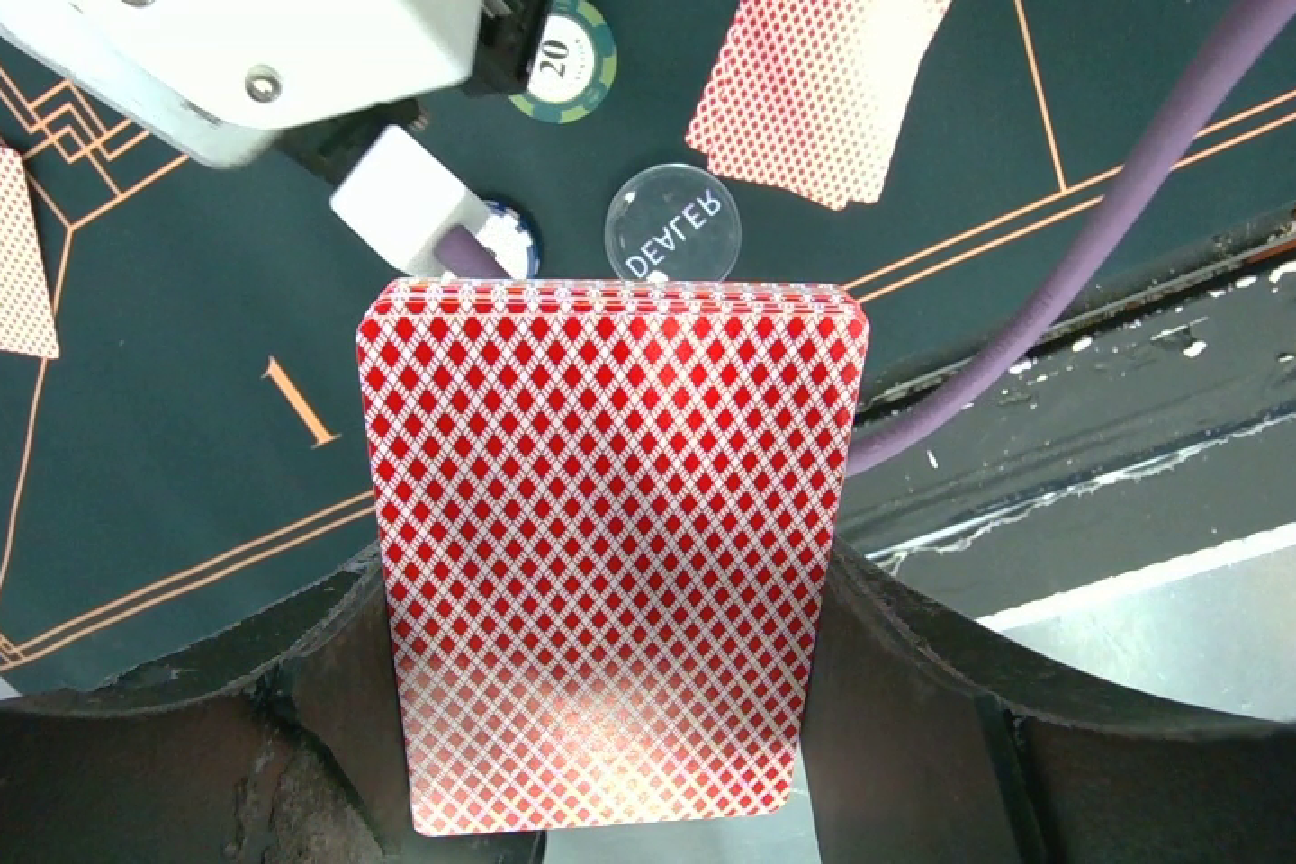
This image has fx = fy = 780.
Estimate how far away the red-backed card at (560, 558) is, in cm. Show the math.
Actual span ≈ 6.1 cm
Edges: (384, 557), (825, 561)
Apparent span = √((825 - 384)² + (561 - 557)²) = 441 px
Depth = focal length · actual span / apparent span = 780 · 6.1 / 441 = 10.8 cm
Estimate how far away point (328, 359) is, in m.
0.322
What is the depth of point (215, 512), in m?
0.361
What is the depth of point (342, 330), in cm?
31.5
